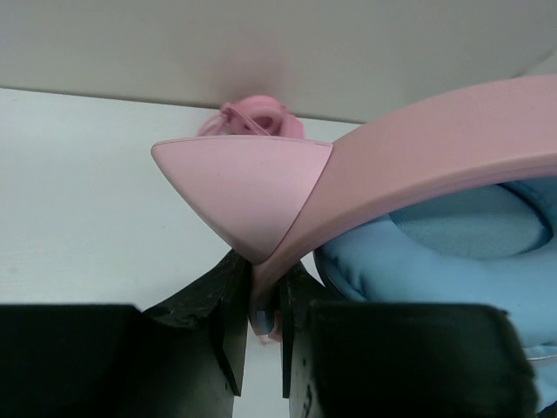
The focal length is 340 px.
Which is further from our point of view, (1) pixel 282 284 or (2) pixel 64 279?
(2) pixel 64 279

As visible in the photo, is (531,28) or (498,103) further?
(531,28)

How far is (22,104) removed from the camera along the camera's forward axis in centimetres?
51.8

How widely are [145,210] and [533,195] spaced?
1.768 feet

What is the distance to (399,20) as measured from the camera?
1.814 feet

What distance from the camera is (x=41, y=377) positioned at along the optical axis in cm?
3.1

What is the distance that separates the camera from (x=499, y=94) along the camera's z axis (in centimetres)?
7.3

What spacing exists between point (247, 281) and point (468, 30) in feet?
2.287

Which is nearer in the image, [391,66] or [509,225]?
[509,225]

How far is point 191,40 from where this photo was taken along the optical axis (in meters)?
0.507

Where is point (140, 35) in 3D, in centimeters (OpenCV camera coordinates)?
(-19.6, -25.1, 48.0)

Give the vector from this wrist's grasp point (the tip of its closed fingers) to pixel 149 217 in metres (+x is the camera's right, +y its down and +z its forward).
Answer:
(-0.203, -0.008, 0.402)

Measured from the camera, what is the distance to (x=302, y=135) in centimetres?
63.7

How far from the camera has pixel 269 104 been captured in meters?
0.619

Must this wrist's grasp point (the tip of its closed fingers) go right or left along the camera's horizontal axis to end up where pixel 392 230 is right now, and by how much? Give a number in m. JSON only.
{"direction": "right", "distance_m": 0.038}

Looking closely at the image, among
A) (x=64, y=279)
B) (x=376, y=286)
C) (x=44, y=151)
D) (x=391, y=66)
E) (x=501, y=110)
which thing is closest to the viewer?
(x=501, y=110)

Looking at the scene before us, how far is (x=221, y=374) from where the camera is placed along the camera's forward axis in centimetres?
7.6

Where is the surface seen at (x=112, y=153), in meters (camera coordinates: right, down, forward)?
(-0.272, -0.096, 0.558)

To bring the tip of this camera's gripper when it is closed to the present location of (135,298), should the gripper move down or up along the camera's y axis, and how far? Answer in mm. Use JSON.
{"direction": "down", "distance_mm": 110}

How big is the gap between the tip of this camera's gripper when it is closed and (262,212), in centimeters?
5.6

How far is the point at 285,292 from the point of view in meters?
0.091

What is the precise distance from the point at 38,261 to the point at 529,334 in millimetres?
542

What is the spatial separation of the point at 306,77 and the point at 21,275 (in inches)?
21.98

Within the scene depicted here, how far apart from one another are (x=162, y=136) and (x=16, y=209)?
24.9 cm

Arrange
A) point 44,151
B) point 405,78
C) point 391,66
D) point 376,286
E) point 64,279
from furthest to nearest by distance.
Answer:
point 405,78 → point 391,66 → point 44,151 → point 64,279 → point 376,286

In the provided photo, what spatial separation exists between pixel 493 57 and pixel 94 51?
0.752 metres

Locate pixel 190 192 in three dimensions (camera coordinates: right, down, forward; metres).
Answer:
(-0.026, -0.006, 0.099)
